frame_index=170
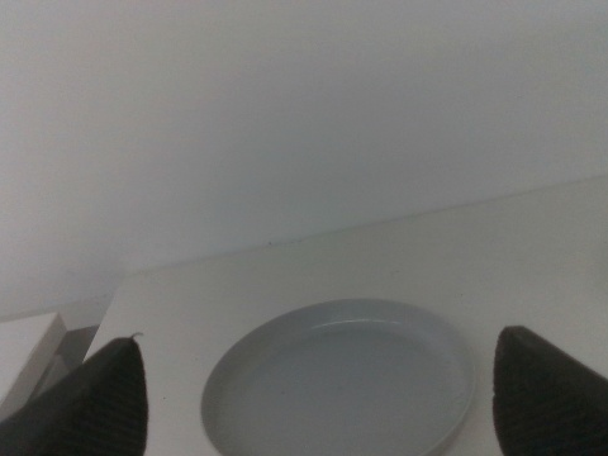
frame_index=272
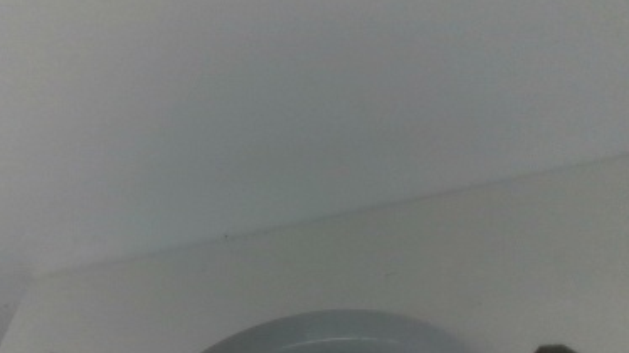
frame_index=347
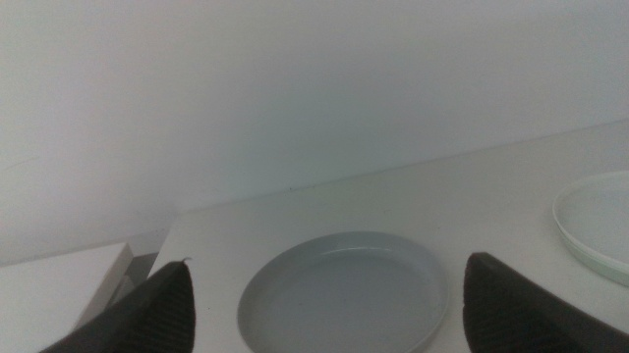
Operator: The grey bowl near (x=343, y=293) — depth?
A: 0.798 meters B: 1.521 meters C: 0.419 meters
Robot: C
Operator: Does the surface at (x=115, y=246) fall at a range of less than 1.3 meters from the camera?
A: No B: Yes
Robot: B
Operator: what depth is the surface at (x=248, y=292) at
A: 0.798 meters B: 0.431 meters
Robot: B
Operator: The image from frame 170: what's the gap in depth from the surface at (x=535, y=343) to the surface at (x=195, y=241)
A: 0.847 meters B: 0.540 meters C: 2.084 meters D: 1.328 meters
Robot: B
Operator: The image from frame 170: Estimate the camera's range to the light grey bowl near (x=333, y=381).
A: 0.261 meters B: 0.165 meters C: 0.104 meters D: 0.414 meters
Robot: D
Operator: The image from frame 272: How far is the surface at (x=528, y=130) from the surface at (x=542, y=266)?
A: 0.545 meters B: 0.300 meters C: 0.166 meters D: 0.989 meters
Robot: C
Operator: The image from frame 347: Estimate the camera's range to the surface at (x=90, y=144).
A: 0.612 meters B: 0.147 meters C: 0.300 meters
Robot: A
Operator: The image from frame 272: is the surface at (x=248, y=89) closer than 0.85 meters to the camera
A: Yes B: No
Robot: A
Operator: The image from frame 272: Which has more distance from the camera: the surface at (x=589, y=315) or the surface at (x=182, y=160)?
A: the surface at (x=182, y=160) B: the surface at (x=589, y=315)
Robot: A
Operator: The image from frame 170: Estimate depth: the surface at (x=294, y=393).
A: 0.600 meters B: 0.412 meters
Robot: B
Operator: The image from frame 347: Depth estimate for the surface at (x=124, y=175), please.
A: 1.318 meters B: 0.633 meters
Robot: B
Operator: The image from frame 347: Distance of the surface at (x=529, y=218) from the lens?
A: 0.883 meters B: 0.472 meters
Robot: B
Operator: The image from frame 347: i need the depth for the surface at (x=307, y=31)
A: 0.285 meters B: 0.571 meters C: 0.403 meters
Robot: B
